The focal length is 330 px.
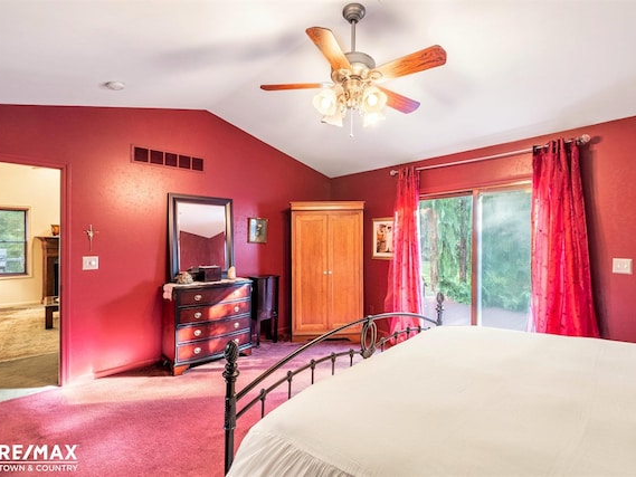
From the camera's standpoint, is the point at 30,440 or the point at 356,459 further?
the point at 30,440

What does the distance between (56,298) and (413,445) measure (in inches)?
232

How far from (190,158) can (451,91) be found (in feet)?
9.05

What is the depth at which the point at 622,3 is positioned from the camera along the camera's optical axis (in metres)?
1.77

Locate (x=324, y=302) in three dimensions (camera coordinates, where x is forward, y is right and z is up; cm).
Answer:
(428, 9, -82)

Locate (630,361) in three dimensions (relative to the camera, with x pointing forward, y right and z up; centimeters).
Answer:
(146, 140, -55)

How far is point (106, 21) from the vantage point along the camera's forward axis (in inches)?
74.6

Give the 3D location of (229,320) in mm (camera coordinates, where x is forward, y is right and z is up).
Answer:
(3576, -947, -877)

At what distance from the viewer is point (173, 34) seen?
2126 millimetres

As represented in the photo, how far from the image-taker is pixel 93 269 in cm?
314

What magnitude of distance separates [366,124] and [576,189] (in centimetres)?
198

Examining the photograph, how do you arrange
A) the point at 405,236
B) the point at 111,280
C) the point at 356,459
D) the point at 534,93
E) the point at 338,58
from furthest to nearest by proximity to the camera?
the point at 405,236
the point at 111,280
the point at 534,93
the point at 338,58
the point at 356,459

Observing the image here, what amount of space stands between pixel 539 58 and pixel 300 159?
3.08 metres

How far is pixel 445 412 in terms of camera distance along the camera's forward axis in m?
1.00

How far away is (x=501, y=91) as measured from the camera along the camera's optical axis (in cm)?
260

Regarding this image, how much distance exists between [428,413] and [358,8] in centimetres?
219

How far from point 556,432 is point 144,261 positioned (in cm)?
356

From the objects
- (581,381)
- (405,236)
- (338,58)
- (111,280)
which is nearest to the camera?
(581,381)

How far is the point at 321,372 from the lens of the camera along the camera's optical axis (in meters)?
3.24

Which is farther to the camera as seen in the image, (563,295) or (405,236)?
(405,236)

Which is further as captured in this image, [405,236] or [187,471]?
[405,236]

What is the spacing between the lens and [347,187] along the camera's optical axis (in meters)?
4.91

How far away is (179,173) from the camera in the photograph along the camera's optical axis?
369 centimetres
